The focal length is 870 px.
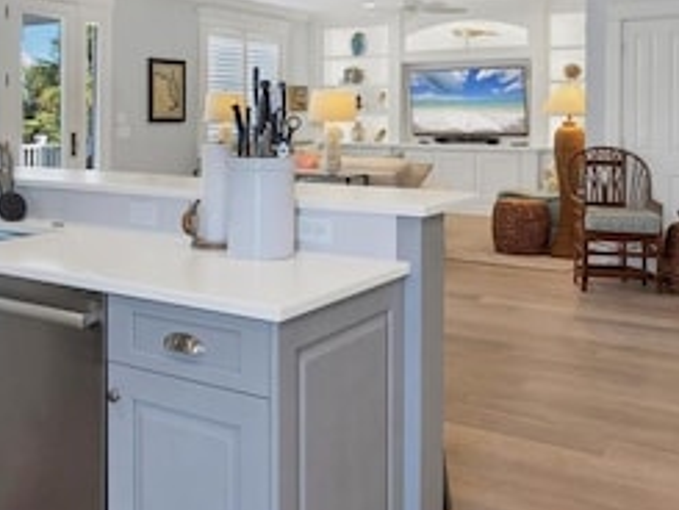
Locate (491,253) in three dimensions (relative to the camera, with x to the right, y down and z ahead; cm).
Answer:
(130, -5, 790)

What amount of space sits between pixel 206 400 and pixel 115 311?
1.04 feet

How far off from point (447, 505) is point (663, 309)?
3385 millimetres

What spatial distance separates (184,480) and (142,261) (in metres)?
0.59

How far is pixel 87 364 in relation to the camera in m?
2.11

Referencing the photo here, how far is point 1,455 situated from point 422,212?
1.29 metres

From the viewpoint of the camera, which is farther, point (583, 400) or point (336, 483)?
point (583, 400)

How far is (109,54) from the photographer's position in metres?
8.06

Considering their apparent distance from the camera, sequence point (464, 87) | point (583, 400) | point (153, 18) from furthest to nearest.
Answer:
1. point (464, 87)
2. point (153, 18)
3. point (583, 400)

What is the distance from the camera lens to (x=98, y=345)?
2095 mm

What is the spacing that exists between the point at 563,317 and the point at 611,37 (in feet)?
7.21

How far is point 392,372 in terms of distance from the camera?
2.37m

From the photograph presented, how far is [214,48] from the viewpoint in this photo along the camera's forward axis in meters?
9.71

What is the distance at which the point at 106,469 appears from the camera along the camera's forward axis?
2.12m

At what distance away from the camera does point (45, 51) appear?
745cm

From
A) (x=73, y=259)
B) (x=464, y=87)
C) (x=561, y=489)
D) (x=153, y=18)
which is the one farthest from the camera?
(x=464, y=87)

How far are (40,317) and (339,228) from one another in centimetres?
83

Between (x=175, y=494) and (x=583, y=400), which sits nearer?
(x=175, y=494)

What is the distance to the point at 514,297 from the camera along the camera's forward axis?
20.2 feet

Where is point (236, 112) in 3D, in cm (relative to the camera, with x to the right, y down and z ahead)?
(-29, -40, 235)

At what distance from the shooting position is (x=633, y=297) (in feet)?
20.4

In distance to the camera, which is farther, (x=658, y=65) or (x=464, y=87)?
(x=464, y=87)

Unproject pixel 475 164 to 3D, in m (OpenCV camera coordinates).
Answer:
(1.62, -1.14, 10.76)
